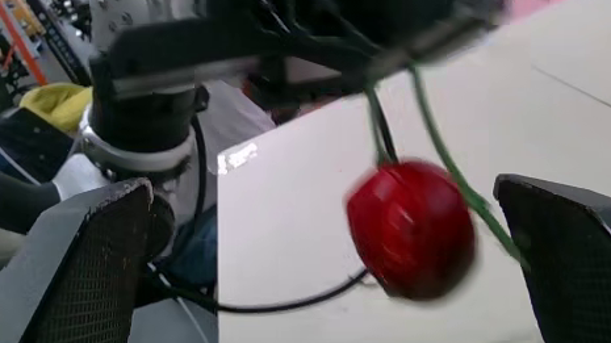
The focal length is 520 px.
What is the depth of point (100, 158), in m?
0.297
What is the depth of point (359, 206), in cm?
9.6
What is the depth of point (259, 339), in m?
0.398
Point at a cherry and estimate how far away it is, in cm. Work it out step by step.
Pixel: (411, 226)
Opposite edges: (375, 170), (451, 289)
Size in pixels = √((451 − 375)² + (289 − 170)²) = 141 px
True size ≈ 2.5 cm
Depth = focal length × true size / size in pixels = 520 × 2.5 / 141 = 9.2 cm
